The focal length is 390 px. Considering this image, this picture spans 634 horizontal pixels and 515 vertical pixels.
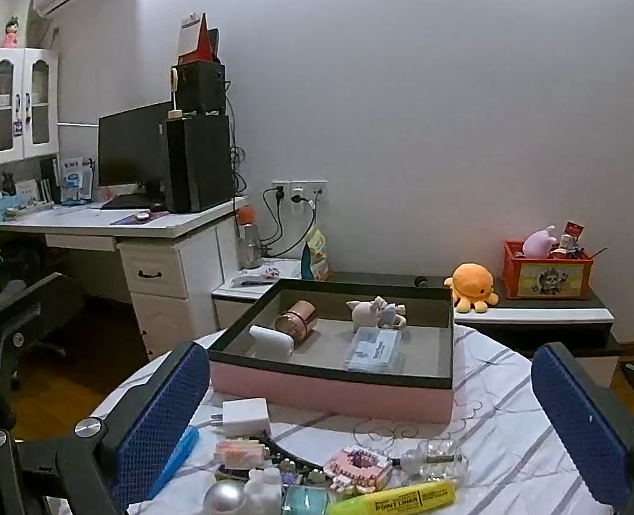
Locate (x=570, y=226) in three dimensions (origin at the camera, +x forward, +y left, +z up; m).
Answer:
(1.286, -0.996, 0.115)

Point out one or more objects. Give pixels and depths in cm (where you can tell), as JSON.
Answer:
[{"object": "white figurine", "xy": [265, 493], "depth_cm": 25.0}, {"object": "silver ball", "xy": [226, 500], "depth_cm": 25.1}, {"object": "desk", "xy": [125, 233], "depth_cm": 128.3}, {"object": "round table", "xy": [501, 433], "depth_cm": 32.7}, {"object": "yellow highlighter", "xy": [394, 500], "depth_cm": 26.1}, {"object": "clear flat case", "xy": [373, 350]}]

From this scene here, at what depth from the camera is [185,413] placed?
9.6 centimetres

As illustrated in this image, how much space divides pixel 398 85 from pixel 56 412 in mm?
2008

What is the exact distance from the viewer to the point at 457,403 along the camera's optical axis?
0.387 meters

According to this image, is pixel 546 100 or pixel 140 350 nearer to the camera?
pixel 546 100

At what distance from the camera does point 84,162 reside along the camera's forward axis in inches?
77.73

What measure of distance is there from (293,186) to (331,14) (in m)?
0.743

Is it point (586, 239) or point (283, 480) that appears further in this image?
point (586, 239)

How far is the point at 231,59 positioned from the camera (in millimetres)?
1523

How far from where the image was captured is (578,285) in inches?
45.95

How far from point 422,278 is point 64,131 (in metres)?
2.307

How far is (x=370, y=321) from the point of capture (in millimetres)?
534

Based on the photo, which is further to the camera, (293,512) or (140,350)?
(140,350)

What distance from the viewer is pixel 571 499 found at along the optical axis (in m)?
0.225

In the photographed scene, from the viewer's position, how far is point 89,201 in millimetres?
1970

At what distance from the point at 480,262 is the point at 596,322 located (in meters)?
0.551

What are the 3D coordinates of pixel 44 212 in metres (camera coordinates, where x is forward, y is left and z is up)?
(1.823, 1.603, 0.229)
